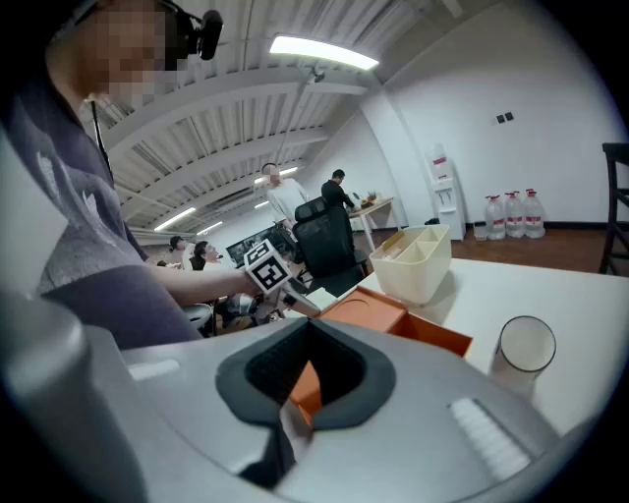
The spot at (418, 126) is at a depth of 147.8 centimetres.
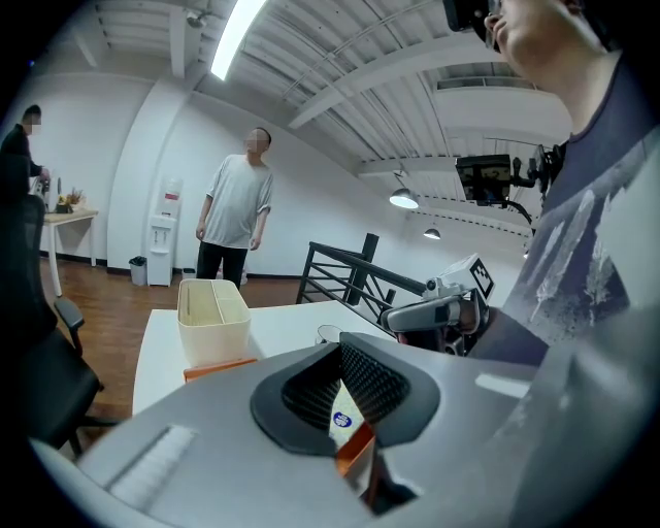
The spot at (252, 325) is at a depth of 44.9 centimetres.
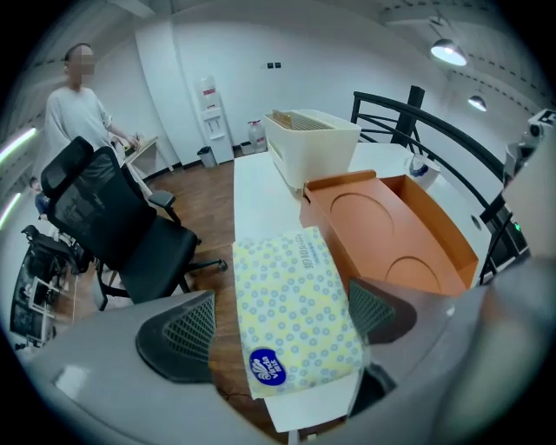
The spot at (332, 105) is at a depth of 185.8 centimetres.
